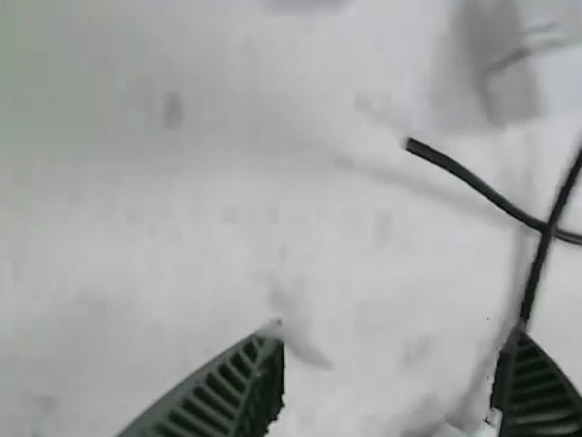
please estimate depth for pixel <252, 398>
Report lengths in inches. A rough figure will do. Roughly 4 in.
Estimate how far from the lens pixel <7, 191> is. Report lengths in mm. Roughly 158 mm.
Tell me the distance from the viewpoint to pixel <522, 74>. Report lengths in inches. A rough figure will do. Roughly 7 in.
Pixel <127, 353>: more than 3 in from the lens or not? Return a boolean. True
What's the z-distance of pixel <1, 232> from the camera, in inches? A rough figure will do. Roughly 6 in.
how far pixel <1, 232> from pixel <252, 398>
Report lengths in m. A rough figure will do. Roughly 0.10 m.
